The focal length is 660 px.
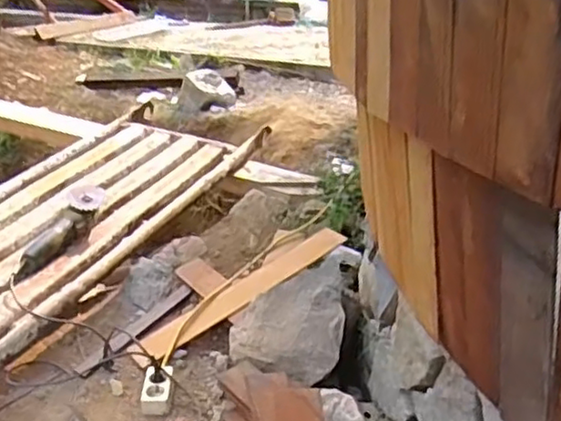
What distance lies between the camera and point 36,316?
137.8 cm

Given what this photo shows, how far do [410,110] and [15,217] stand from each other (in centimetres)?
123.1

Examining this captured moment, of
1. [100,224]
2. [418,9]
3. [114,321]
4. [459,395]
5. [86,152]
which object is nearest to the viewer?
[418,9]

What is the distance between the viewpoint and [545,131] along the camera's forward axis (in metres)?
0.607

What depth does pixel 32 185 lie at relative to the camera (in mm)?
1878

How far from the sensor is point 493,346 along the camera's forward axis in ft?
2.718

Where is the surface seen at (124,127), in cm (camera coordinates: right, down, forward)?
(-54.6, -28.9, 228.7)

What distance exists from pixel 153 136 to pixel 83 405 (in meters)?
1.192

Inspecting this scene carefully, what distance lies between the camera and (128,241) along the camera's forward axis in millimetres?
1685

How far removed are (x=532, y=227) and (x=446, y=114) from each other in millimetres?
147

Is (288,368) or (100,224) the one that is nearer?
(288,368)

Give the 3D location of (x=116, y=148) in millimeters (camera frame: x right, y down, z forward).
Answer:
(-549, -207, 2180)

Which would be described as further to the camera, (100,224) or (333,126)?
(333,126)

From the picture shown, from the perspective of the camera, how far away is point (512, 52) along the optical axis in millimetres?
629

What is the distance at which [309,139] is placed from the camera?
98.84 inches

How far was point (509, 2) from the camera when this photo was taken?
620mm

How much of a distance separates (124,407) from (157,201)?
0.715m

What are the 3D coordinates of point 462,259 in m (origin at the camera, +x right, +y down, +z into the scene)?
(0.223, 0.063, 0.859)

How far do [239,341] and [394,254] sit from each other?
1.314 feet

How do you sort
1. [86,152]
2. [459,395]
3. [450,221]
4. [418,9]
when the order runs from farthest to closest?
[86,152] → [459,395] → [450,221] → [418,9]

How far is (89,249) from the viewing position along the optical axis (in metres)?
1.629

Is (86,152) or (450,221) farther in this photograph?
(86,152)

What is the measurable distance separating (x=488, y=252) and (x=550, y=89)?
24.3 centimetres
